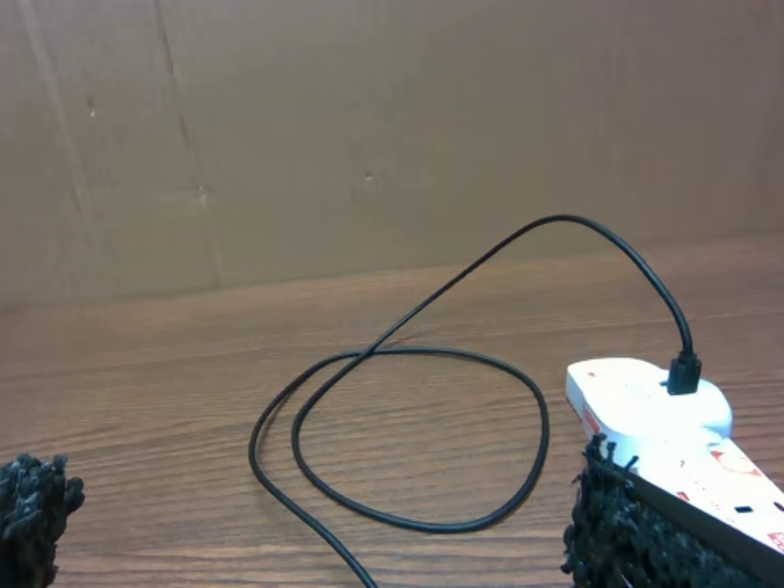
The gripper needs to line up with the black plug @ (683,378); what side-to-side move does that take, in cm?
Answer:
right: 19.1
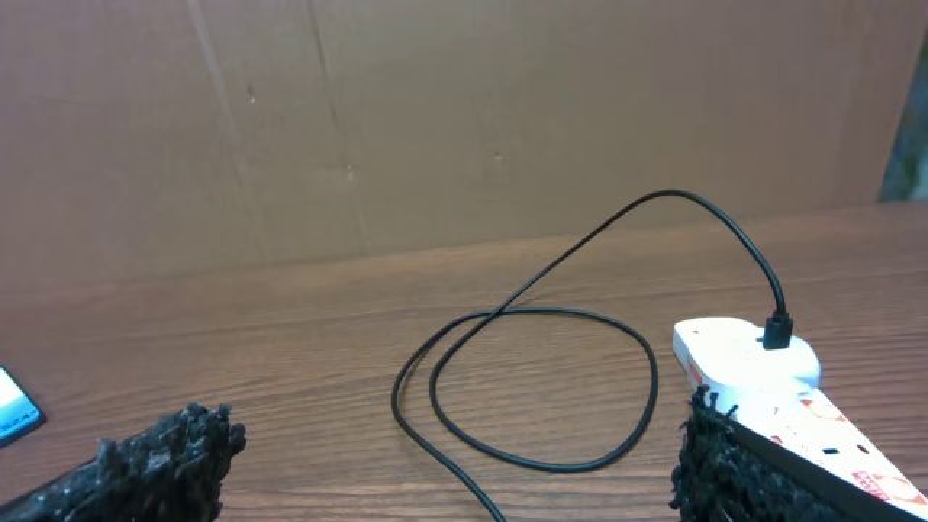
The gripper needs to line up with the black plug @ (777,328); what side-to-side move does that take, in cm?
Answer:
right: 19.0
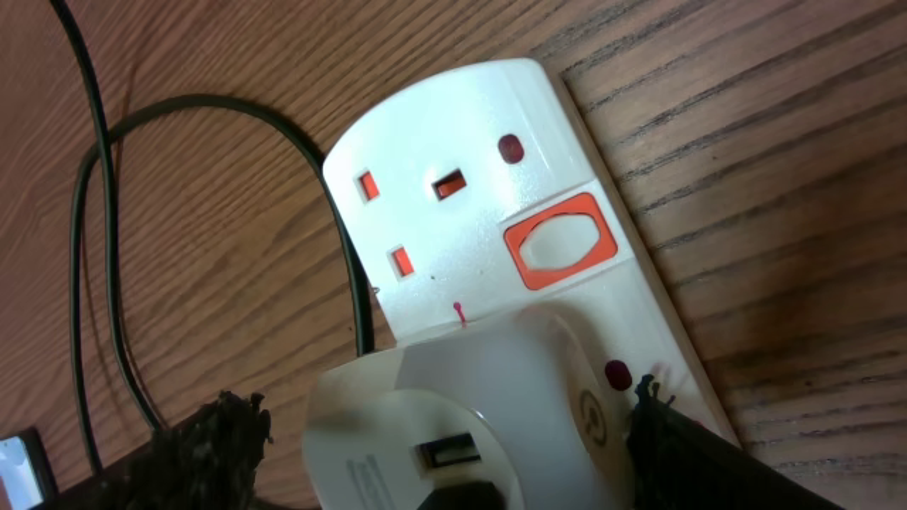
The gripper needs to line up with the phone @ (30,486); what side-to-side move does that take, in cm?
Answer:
left: 30.3
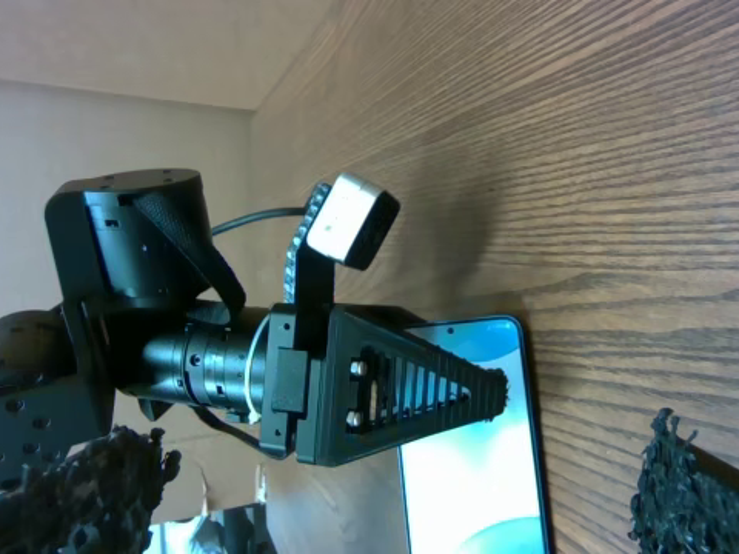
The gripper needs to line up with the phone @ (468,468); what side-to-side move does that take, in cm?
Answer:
right: 3.8
